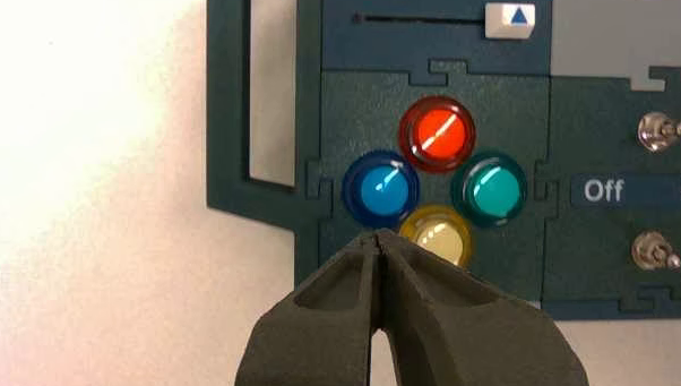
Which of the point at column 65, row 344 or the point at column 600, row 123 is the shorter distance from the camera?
The point at column 600, row 123.
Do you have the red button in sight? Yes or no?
Yes.
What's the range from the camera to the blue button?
About 20.0 cm.
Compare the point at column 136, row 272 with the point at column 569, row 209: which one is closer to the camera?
The point at column 569, row 209.
